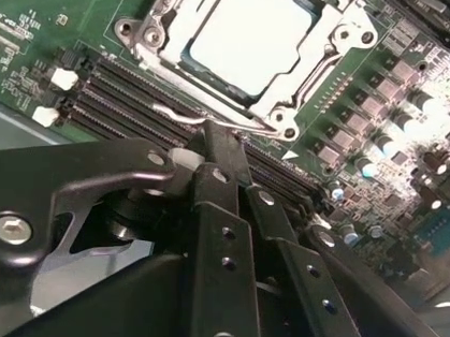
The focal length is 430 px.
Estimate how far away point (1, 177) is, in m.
0.079
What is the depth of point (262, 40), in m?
0.187
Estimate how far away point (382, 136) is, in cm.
21.8
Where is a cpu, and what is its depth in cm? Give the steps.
Location: (258, 27)
Edge pixels: (213, 10), (295, 62)
Size in pixels = √((295 - 213)² + (62 - 10)²) = 97 px
Actual size ≈ 4.4 cm
Distance = focal length × actual size / size in pixels = 430 × 4.4 / 97 = 19.5 cm
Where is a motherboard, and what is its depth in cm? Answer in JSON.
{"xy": [49, 11], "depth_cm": 18.8}
